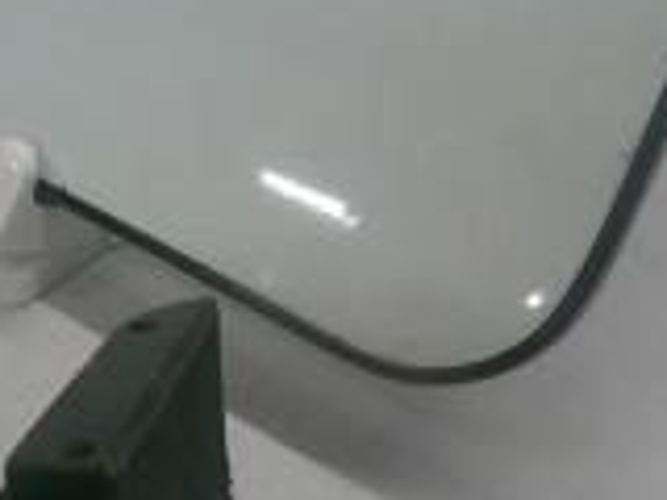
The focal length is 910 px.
How far away from the viewer does the surface at x=210, y=435 sit (mm)?
Depth: 93 mm.

Which is at a greater distance from the camera, the surface at x=97, y=268 or the surface at x=502, y=277?
The surface at x=97, y=268 is the more distant one.

Tell me how far into the scene the surface at x=418, y=381 sits, measured from the camera. [mm]
I'd estimate 156 mm.

Based on this photo, what's the distance between the surface at x=418, y=381 and the surface at x=248, y=39 (mm)?
I get 71 mm.

what depth is the surface at x=89, y=81 at
[mm]
Depth: 186 mm.

the depth at the surface at x=277, y=202 (mm)?
The camera is 168 mm from the surface at x=277, y=202.

how far apart the surface at x=210, y=435 and the surface at x=502, y=277
[mm]
Looks like 73 mm.

Estimate depth: the surface at x=248, y=39. [mm]
I'd say 173 mm.

